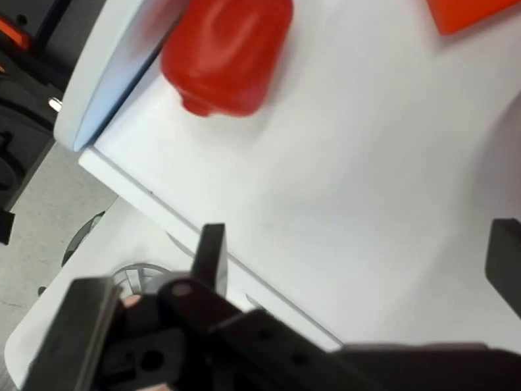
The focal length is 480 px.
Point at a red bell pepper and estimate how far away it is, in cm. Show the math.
Pixel: (222, 48)
Edge pixels: (181, 18), (274, 69)
Apparent span = √((274 - 181)² + (69 - 18)²) = 106 px
Physical span ≈ 3.7 cm
Distance from the camera = focal length · physical span / apparent span = 480 · 3.7 / 106 = 16.8 cm
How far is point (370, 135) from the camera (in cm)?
19.7
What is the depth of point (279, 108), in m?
0.20
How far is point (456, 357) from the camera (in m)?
0.09
